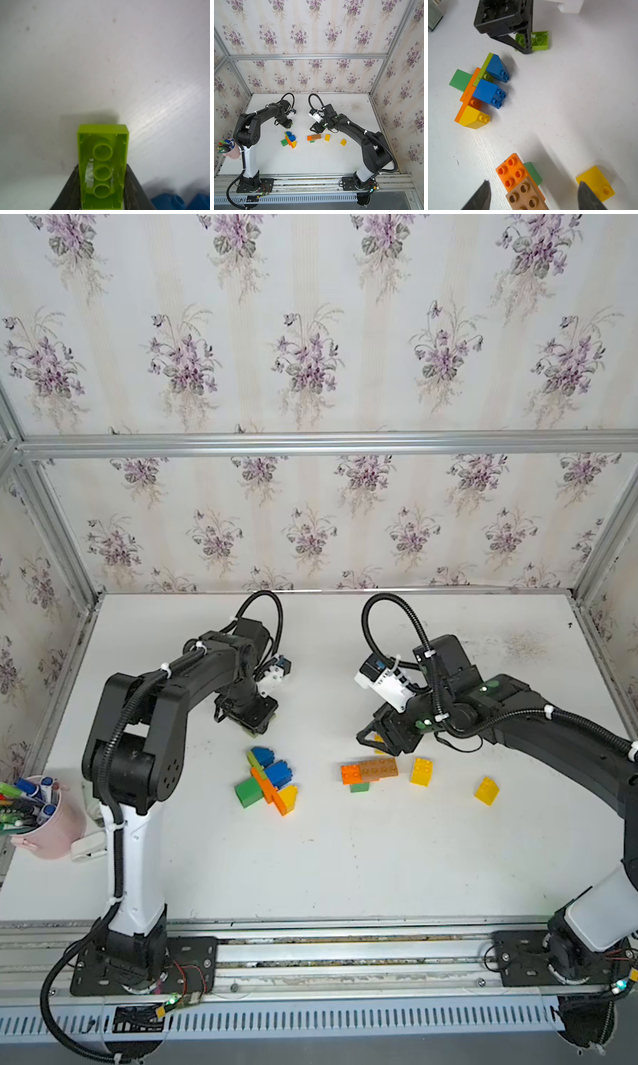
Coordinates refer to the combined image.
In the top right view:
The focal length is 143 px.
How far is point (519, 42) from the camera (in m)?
0.257
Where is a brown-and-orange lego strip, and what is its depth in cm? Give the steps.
Position in the image: (532, 209)
Opposite edges: (512, 209), (542, 193)
Size in the image = sqrt((542 - 512)^2 + (209 - 193)^2) = 34 px
Physical size ≈ 3.7 cm
Distance = focal length * physical size / size in the image = 143 * 3.7 / 34 = 15.6 cm
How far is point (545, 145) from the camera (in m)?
0.224
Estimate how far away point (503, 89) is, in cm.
26.8
